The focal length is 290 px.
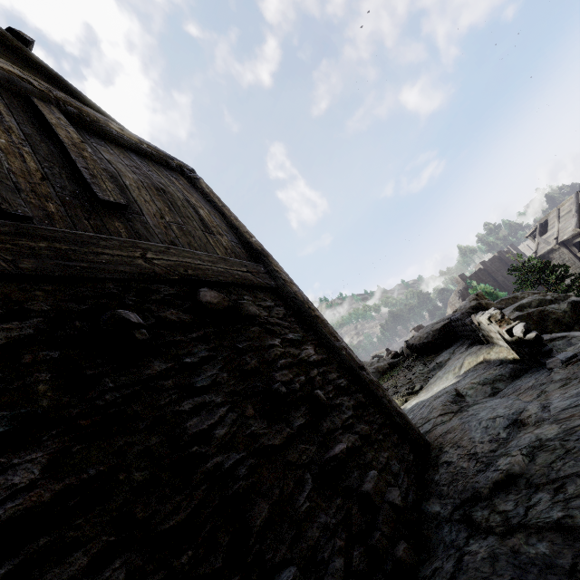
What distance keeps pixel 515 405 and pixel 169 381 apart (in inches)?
127

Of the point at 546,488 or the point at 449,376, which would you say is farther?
the point at 449,376

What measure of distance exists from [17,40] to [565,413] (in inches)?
275

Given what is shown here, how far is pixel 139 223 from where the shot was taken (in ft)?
8.66

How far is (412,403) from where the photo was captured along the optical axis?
5.79 meters

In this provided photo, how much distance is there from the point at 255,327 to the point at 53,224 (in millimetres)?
1688

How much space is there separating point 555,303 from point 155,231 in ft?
37.2

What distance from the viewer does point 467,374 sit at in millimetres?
5152

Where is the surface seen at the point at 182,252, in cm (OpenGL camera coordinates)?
(-101, 35, -273)

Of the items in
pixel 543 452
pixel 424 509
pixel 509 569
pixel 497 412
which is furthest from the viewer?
pixel 497 412

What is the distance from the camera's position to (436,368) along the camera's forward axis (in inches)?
332

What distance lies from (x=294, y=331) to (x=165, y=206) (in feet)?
6.51

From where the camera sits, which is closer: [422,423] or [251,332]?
[251,332]

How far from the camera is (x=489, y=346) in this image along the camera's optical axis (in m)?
5.93

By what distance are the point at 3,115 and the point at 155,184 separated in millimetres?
1278

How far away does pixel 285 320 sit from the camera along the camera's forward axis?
3.34 m

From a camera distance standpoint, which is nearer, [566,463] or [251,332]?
[566,463]

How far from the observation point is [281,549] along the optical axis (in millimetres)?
1443

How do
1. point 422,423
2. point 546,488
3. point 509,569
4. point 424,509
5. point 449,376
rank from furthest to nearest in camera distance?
point 449,376, point 422,423, point 424,509, point 546,488, point 509,569

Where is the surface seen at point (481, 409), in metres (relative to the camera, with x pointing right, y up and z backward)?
(2.18, -1.35, -3.29)

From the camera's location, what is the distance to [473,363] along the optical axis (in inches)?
221

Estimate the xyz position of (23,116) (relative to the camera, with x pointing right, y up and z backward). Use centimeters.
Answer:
(-235, 153, -256)

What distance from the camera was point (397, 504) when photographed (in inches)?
85.1
